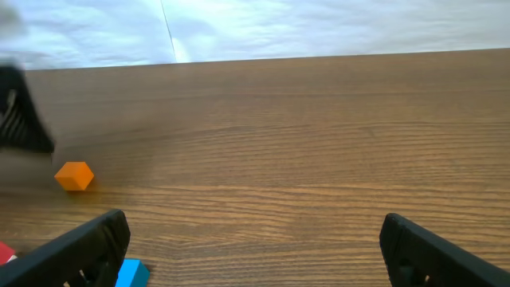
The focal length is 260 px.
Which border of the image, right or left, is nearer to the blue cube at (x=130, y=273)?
left
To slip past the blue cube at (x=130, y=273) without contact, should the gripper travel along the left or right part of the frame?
right
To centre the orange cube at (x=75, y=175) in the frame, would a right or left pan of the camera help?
left
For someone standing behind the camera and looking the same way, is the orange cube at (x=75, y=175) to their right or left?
left
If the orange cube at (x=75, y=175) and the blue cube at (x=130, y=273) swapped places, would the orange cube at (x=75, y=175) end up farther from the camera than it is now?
no
